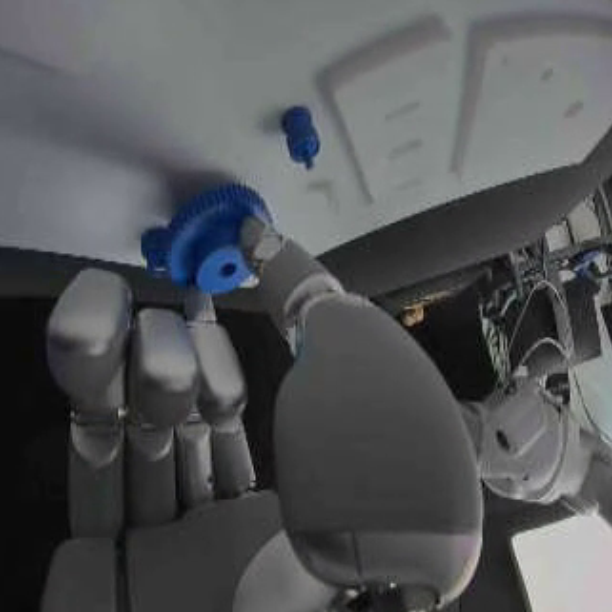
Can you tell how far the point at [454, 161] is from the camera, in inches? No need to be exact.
6 in
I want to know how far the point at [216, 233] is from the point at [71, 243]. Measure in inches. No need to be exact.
4 in
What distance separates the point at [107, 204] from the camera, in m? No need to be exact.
0.10 m
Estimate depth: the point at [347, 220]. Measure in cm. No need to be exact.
21 cm
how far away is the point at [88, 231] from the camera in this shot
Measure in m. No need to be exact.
0.11 m
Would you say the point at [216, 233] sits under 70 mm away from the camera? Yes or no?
no
